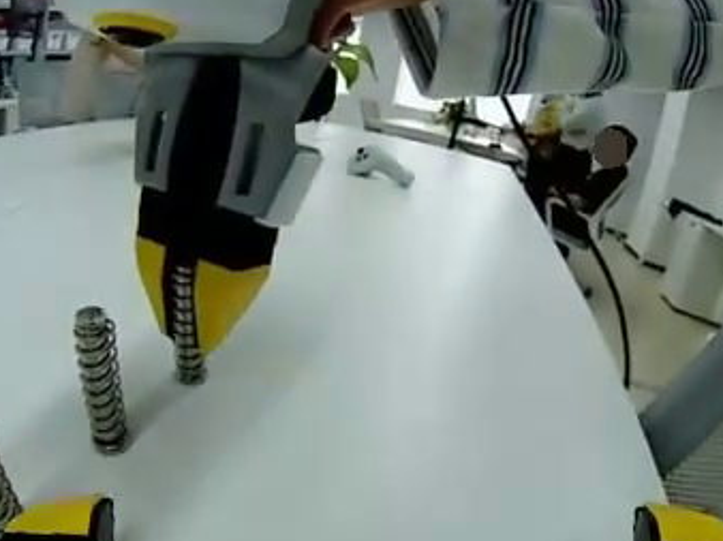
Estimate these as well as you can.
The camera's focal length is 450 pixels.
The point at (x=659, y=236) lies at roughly 3816 mm from the camera.
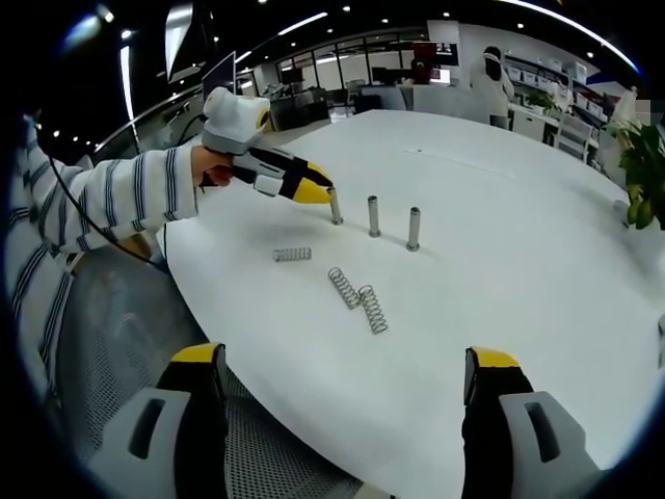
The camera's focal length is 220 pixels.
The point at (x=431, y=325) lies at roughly 197 mm from the camera.
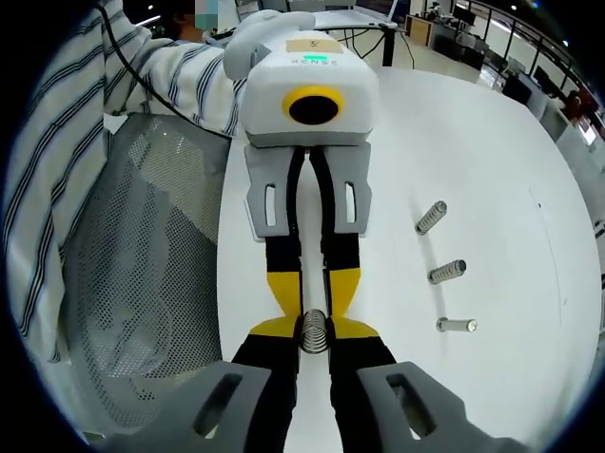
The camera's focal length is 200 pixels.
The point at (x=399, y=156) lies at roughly 260 mm from the camera.
